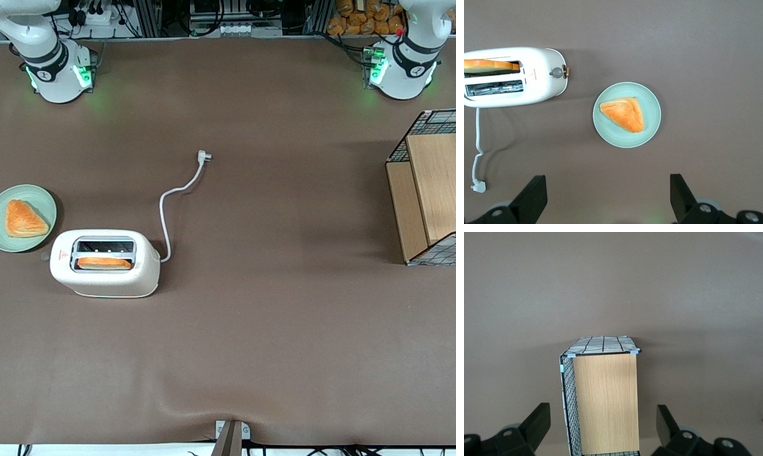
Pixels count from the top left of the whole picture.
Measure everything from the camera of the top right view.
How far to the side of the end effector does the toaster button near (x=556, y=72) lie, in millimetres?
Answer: 142 mm left
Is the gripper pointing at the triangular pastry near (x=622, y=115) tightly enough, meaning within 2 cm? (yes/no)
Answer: no
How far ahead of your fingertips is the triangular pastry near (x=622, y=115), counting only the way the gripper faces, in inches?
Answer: 17.1 in
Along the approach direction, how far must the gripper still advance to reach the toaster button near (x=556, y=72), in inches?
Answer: 13.0 in
